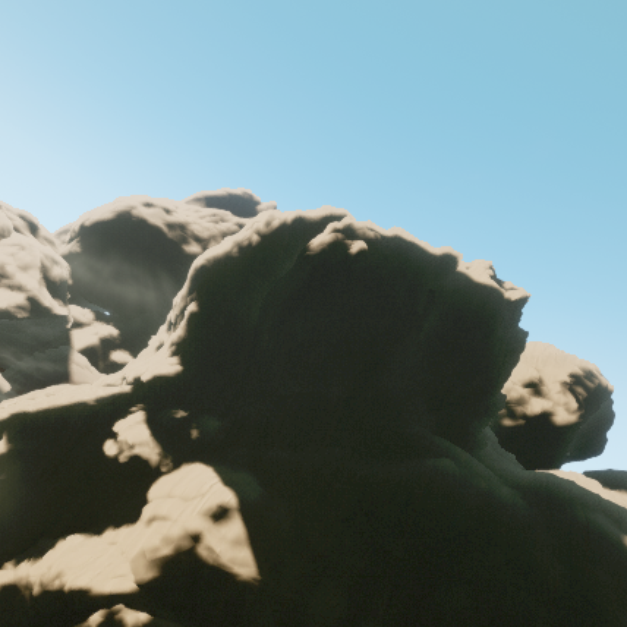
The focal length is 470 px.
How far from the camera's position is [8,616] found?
27.6 meters

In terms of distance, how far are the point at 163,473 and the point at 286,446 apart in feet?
35.6

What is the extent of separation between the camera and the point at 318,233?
42170 millimetres

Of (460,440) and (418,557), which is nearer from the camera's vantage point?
(418,557)

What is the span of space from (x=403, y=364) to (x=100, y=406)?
26821 mm

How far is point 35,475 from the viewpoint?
109ft

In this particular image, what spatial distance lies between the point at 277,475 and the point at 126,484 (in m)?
11.7

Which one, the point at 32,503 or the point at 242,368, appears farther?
the point at 242,368

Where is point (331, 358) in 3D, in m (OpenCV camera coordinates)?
(1.55, 4.11, 41.28)

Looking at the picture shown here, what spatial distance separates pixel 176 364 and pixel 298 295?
1242cm

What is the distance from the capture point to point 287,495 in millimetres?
35362

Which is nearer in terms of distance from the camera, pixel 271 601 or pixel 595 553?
pixel 271 601

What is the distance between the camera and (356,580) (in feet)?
109

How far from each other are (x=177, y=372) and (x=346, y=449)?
53.6ft

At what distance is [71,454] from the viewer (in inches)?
1355

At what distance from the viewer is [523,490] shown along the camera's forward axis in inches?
1624

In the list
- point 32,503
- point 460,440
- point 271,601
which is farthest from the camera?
point 460,440

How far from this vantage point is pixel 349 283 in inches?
1558

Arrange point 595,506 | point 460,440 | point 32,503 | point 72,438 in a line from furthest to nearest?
point 460,440 > point 595,506 > point 72,438 > point 32,503

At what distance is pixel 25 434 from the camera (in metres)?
34.8

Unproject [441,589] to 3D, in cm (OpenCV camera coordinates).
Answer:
(934, 2028, 3335)

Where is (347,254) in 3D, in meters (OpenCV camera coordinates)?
(2.78, -4.74, 39.73)

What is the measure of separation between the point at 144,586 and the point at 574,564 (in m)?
29.8
